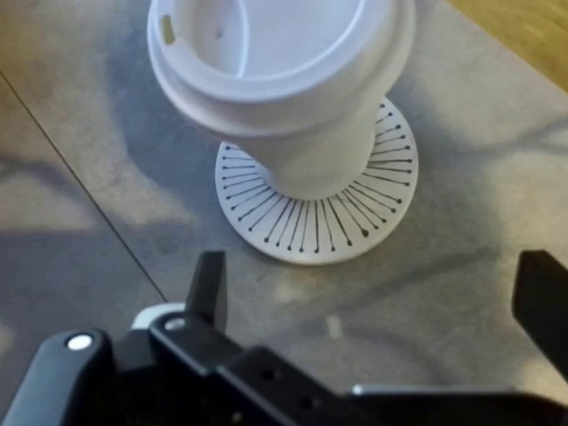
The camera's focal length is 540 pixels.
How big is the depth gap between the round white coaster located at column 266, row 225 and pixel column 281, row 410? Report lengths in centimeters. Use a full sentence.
The distance from the camera to the round white coaster located at column 266, row 225 minus the distance to pixel column 281, row 410 comes out to 18.3 centimetres.
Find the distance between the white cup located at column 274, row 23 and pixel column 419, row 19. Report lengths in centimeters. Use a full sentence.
The actual distance between the white cup located at column 274, row 23 and pixel column 419, row 19 is close to 16.0 centimetres.
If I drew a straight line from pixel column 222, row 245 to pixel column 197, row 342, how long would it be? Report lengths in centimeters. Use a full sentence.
The distance from pixel column 222, row 245 to pixel column 197, row 342 is 16.8 centimetres.
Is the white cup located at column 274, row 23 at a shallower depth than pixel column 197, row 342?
no
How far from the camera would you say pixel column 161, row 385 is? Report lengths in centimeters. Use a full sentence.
As far as I can tell, pixel column 161, row 385 is 11.4 centimetres from the camera.
